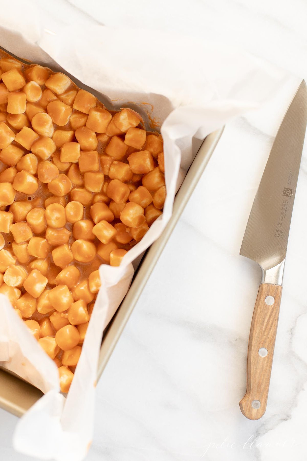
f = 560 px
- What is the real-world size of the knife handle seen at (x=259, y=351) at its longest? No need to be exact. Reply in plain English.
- It's 4 inches long.
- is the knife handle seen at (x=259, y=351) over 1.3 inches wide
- No.
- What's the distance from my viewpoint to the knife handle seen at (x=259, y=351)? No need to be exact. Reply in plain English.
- Somewhere near 17 inches.
